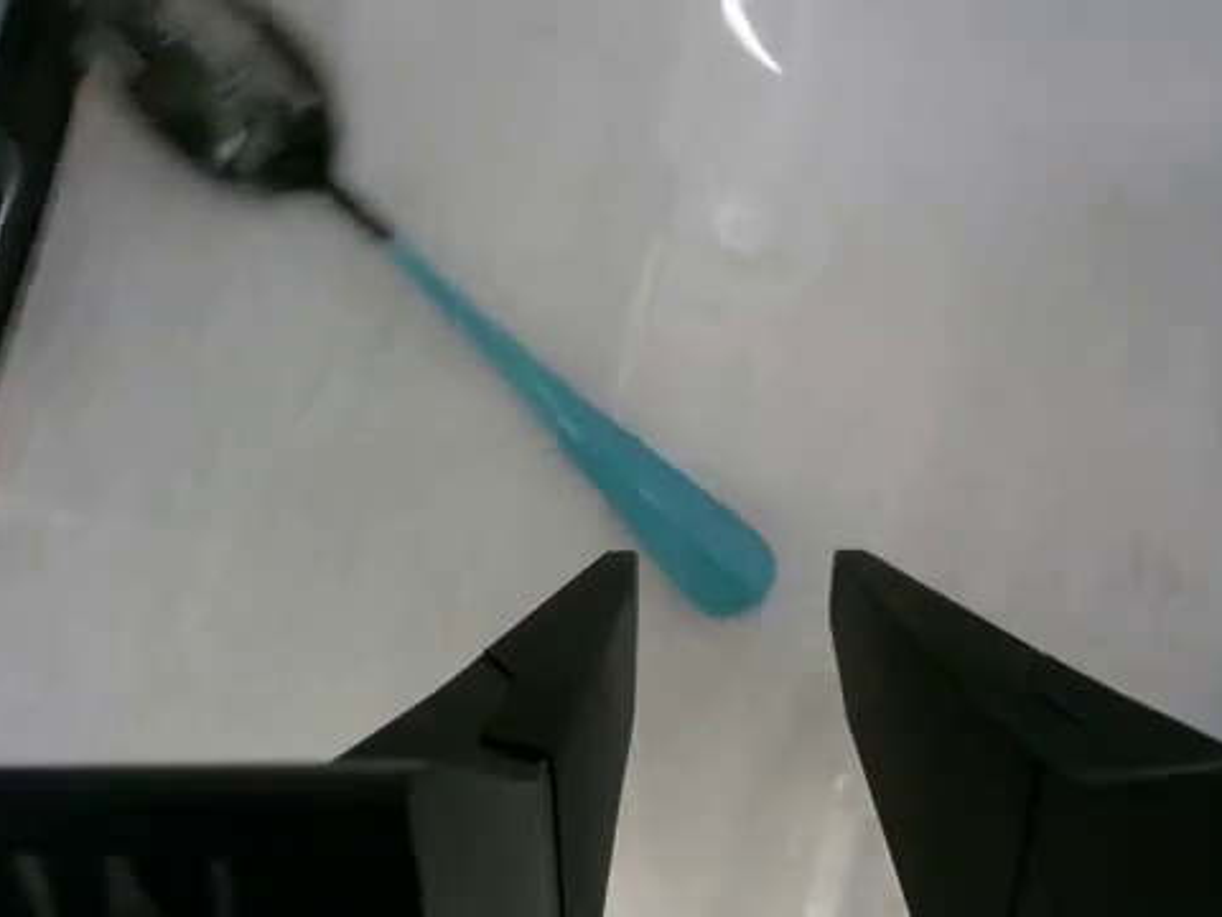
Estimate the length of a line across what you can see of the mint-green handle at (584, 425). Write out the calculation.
True span: about 9.8 cm
Edges: (396, 237), (758, 599)
Span in the image = sqrt((758 - 396)^2 + (599 - 237)^2) = 512 px
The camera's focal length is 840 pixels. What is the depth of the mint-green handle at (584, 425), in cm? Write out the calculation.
Depth = focal length * true span / span in the image = 840 * 9.8 / 512 = 16.1 cm
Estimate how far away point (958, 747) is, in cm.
7.4
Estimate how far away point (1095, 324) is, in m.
0.161
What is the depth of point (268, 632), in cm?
15.2
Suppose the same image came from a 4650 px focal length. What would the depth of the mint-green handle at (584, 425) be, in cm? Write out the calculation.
Depth = focal length * true span / span in the image = 4650 * 9.8 / 512 = 89.0 cm
